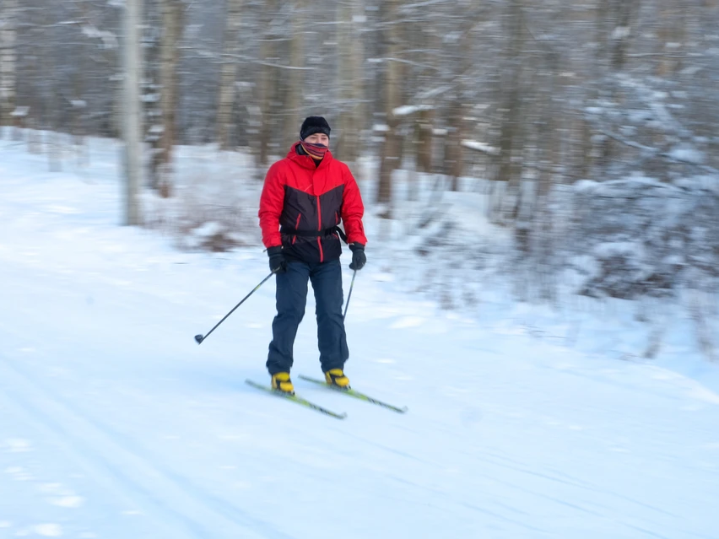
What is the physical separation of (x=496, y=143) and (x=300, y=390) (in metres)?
9.55

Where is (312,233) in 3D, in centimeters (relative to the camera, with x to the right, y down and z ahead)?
(-33, -26, 534)

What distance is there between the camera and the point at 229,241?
11.5m

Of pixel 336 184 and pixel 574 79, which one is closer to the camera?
pixel 336 184

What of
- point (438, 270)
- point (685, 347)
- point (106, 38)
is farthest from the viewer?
point (106, 38)

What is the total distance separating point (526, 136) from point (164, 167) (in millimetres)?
7124

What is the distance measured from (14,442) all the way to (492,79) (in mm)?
10973

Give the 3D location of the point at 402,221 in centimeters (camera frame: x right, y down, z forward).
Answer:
(78, -86, 1361)

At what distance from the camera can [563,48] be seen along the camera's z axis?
41.1 ft

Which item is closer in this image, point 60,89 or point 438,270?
point 438,270

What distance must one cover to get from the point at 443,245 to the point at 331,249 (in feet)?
22.9

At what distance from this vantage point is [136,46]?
12.2 metres

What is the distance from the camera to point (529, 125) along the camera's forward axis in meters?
12.8

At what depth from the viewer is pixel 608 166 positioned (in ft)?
34.6

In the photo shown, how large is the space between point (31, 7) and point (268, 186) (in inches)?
732

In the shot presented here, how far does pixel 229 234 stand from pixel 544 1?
21.5 ft

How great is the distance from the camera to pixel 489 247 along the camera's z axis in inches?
465

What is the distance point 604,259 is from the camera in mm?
9355

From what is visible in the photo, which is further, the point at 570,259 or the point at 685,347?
the point at 570,259

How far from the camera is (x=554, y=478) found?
409 centimetres

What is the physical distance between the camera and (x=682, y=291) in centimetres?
854

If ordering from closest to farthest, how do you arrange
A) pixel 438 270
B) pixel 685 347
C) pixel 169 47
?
pixel 685 347
pixel 438 270
pixel 169 47

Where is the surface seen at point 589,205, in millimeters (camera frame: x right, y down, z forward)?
(3102, -865, 10166)
